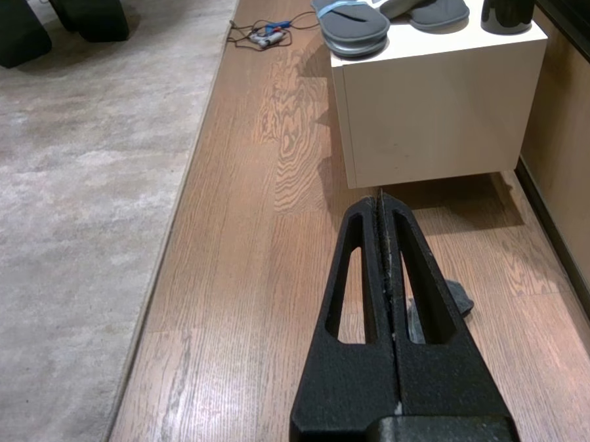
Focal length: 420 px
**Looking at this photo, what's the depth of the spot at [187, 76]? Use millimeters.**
Approximately 1674 mm.

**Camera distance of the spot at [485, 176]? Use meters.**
Around 1.061 m.

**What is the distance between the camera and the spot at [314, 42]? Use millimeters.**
Looks like 1729 mm.

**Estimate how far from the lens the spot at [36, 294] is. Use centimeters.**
It's about 104.9 cm away.

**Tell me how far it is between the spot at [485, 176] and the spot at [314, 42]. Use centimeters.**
Roughly 100.0 cm.

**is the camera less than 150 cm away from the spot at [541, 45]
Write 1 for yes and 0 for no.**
1

